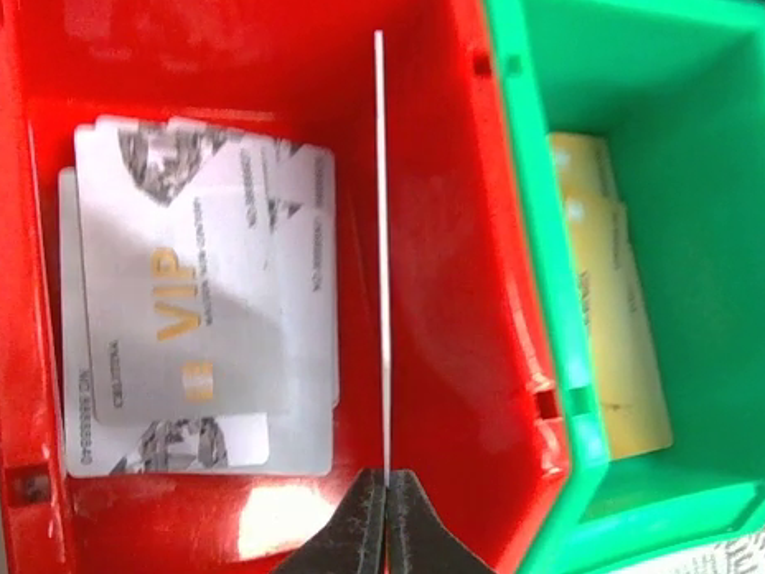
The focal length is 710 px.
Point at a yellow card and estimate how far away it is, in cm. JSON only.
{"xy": [614, 297], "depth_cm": 28.0}
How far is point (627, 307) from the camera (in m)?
0.283
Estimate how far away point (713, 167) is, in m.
0.252
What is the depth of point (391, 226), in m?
0.216
